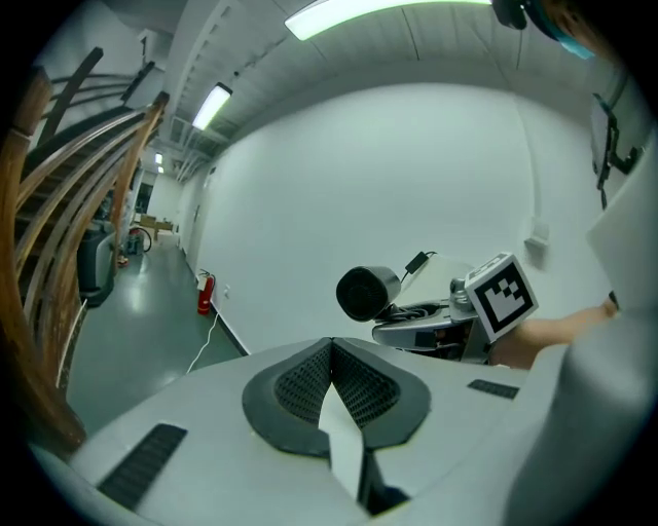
Seen from the camera, which is farther off, the point at <222, 228> or the point at <314, 156>?
The point at <222, 228>.

the depth at the point at <374, 147>? Report lengths in cm.
64.5 cm.

What depth would a depth sensor at the camera report for the point at <465, 223>? Report lengths in cm.
43.7 cm.

Which is the more distant of the point at <190, 324> and the point at <332, 347>?
The point at <190, 324>.

Not the pixel distance, the real one: how far is the point at <332, 347> from the point at <232, 152>? Report lengths in cm.
261.6 cm.

